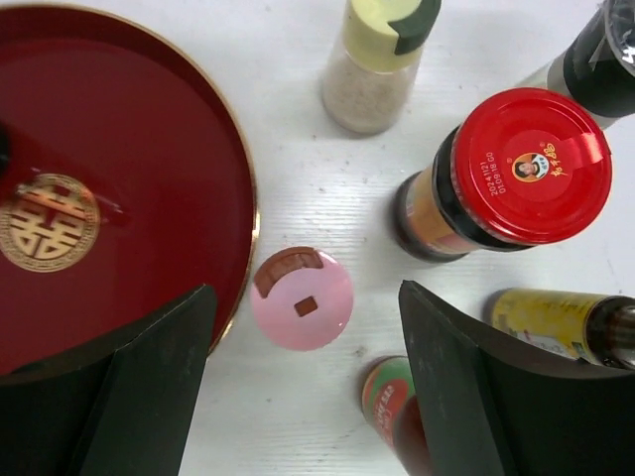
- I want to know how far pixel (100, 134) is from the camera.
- 0.282 metres.
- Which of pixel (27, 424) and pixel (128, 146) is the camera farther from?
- Pixel (128, 146).
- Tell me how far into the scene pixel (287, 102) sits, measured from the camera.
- 0.296 metres.
